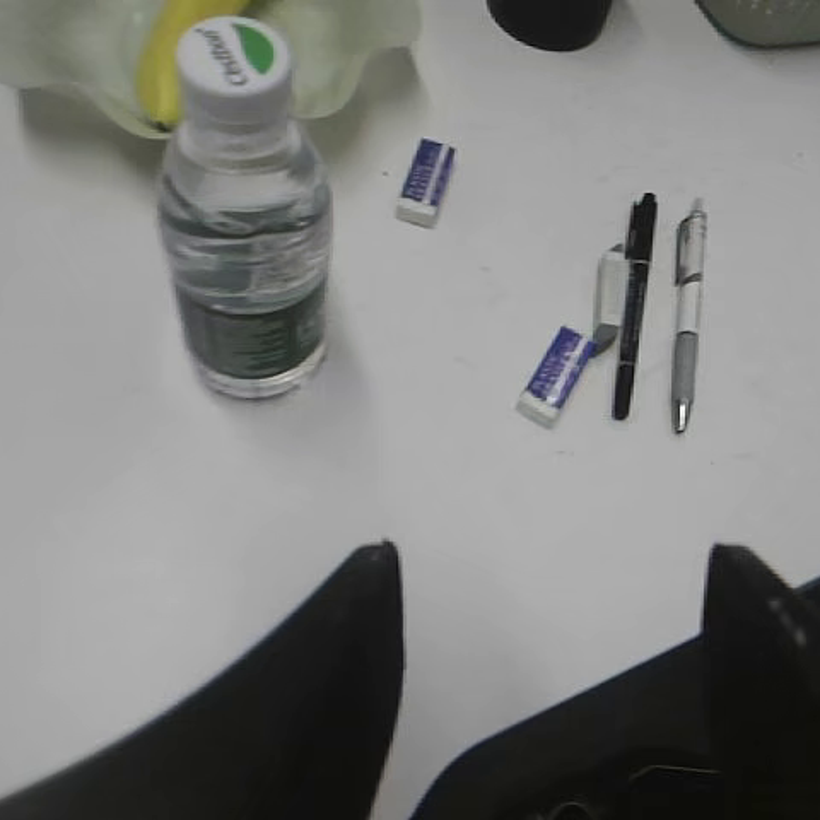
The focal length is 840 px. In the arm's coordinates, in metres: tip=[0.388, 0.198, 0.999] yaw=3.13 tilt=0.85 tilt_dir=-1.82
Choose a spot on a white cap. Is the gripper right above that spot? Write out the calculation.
White cap: pixel (231, 58)
Going straight down, the gripper lands at: (378, 717)
Offset right in the picture ≈ -0.071 m
Offset up in the picture ≈ 0.155 m
Picture right, in the arm's axes = (cos(yaw), sin(yaw)) = (cos(3.13), sin(3.13)) = (-1.000, 0.012)
Picture up, in the arm's axes = (-sin(yaw), cos(yaw)) = (-0.012, -1.000)
Move = offset right × picture right + offset up × picture up = -0.071 × (-1.000, 0.012) + 0.155 × (-0.012, -1.000) = (0.069, -0.156) m
Target = tip + move = (0.388, 0.198) + (0.069, -0.156) = (0.457, 0.042) m
Distance to move = √(0.069² + (-0.156)²) = 0.171 m
Lined up (within 0.02 m)? 0.171 ≥ 0.02, so no
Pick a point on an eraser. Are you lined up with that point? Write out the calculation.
Eraser: pixel (433, 166)
Going straight down, the gripper lands at: (378, 717)
Offset right in the picture ≈ 0.004 m
Offset up in the picture ≈ 0.263 m
Picture right, in the arm's axes = (cos(yaw), sin(yaw)) = (cos(3.13), sin(3.13)) = (-1.000, 0.012)
Picture up, in the arm's axes = (-sin(yaw), cos(yaw)) = (-0.012, -1.000)
Move = offset right × picture right + offset up × picture up = 0.004 × (-1.000, 0.012) + 0.263 × (-0.012, -1.000) = (-0.007, -0.263) m
Target = tip + move = (0.388, 0.198) + (-0.007, -0.263) = (0.381, -0.065) m
Distance to move = √((-0.007)² + (-0.263)²) = 0.263 m
Lined up (within 0.02 m)? 0.263 ≥ 0.02, so no
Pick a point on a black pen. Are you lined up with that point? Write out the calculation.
Black pen: pixel (644, 212)
Going straight down, the gripper lands at: (378, 717)
Offset right in the picture ≈ 0.121 m
Offset up in the picture ≈ 0.258 m
Picture right, in the arm's axes = (cos(yaw), sin(yaw)) = (cos(3.13), sin(3.13)) = (-1.000, 0.012)
Picture up, in the arm's axes = (-sin(yaw), cos(yaw)) = (-0.012, -1.000)
Move = offset right × picture right + offset up × picture up = 0.121 × (-1.000, 0.012) + 0.258 × (-0.012, -1.000) = (-0.124, -0.257) m
Target = tip + move = (0.388, 0.198) + (-0.124, -0.257) = (0.264, -0.059) m
Distance to move = √((-0.124)² + (-0.257)²) = 0.285 m
Lined up (within 0.02 m)? 0.285 ≥ 0.02, so no
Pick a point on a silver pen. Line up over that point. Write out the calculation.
Silver pen: pixel (694, 226)
Going straight down, the gripper lands at: (378, 717)
Offset right in the picture ≈ 0.153 m
Offset up in the picture ≈ 0.259 m
Picture right, in the arm's axes = (cos(yaw), sin(yaw)) = (cos(3.13), sin(3.13)) = (-1.000, 0.012)
Picture up, in the arm's axes = (-sin(yaw), cos(yaw)) = (-0.012, -1.000)
Move = offset right × picture right + offset up × picture up = 0.153 × (-1.000, 0.012) + 0.259 × (-0.012, -1.000) = (-0.156, -0.257) m
Target = tip + move = (0.388, 0.198) + (-0.156, -0.257) = (0.232, -0.059) m
Distance to move = √((-0.156)² + (-0.257)²) = 0.301 m
Lined up before the move (within 0.02 m)? 0.301 ≥ 0.02, so no
